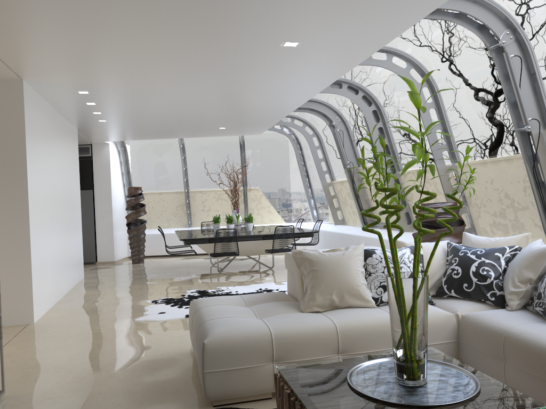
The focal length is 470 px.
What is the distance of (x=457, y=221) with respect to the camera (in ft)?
18.6

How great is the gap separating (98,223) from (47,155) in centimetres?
496

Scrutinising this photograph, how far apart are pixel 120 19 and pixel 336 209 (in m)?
7.62

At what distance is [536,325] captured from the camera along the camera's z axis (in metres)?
2.97

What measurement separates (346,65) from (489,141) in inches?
76.2

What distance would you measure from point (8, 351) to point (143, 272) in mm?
5127

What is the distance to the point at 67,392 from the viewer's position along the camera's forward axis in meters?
3.45

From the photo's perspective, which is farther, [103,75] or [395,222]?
[103,75]

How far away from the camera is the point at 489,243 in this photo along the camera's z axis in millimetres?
4028

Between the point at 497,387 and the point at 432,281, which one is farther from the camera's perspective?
the point at 432,281

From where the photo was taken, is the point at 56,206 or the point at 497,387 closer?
the point at 497,387

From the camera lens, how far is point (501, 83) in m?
4.76

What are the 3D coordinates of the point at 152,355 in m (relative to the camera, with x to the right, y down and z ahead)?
(-1.07, 1.35, 4.22)

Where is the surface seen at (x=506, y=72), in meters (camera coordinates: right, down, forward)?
(2.35, -1.33, 4.76)

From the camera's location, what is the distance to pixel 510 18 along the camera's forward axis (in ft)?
15.1

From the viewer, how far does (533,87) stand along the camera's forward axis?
4.73 m

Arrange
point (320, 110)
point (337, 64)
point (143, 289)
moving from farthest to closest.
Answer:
point (320, 110) → point (143, 289) → point (337, 64)

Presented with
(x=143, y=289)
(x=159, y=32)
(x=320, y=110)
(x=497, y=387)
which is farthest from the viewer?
(x=320, y=110)

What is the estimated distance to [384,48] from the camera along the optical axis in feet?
19.9

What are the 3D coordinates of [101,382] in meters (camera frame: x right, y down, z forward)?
(-1.31, 1.36, 3.61)

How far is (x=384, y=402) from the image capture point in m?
2.08

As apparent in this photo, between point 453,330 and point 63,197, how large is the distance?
21.0 feet

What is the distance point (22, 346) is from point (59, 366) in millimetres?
916
